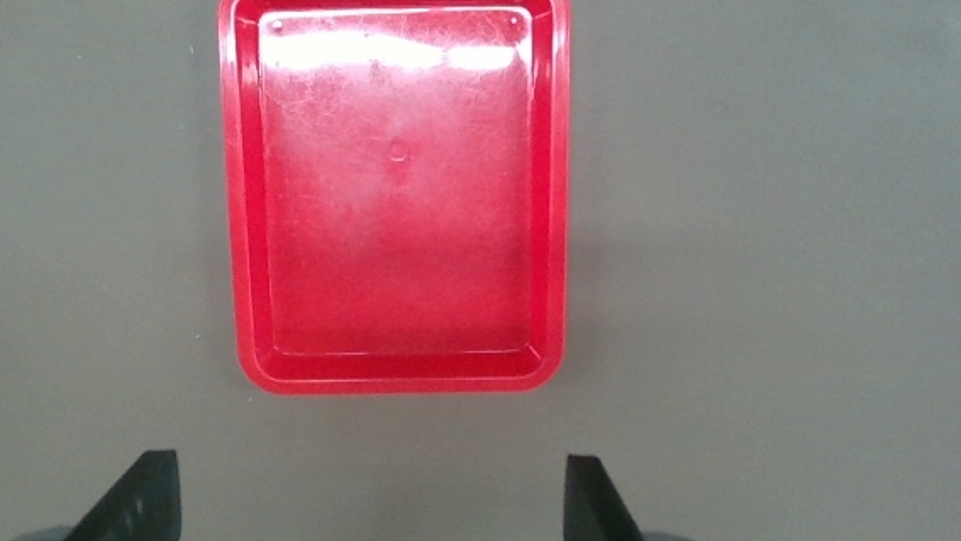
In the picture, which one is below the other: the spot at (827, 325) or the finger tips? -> The finger tips.
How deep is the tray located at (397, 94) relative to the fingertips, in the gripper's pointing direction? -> 15.1 in.
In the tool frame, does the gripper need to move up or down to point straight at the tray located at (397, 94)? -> Up.
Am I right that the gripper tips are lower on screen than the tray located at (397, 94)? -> Yes.
